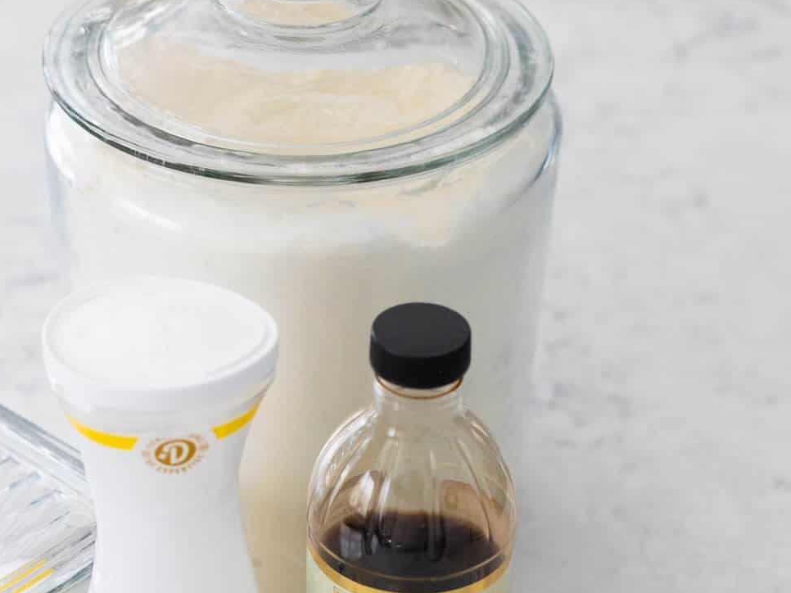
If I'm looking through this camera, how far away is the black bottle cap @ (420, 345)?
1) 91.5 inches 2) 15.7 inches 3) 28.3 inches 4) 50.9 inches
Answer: 3
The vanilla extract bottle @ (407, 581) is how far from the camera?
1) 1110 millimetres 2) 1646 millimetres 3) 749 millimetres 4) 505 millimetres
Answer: 3
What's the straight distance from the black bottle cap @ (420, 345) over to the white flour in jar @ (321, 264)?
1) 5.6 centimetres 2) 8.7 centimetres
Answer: 2
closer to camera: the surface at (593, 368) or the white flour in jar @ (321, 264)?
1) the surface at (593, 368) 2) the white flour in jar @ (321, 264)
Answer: 2
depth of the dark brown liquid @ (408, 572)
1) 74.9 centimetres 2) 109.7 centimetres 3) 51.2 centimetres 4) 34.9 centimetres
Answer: 1
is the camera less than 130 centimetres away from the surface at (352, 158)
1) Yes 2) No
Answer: 1
